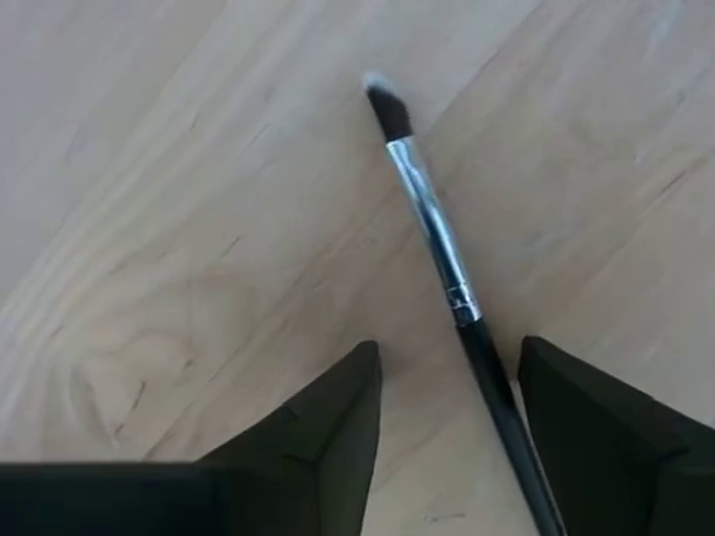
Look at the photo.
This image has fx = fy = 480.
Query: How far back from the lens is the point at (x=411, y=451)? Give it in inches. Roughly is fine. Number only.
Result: 4
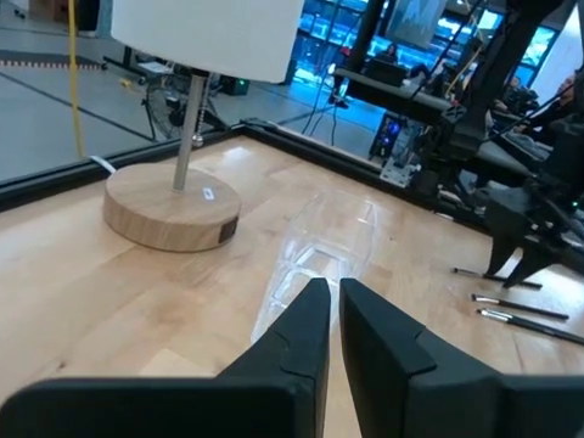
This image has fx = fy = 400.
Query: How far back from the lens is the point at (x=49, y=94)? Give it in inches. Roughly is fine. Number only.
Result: 128
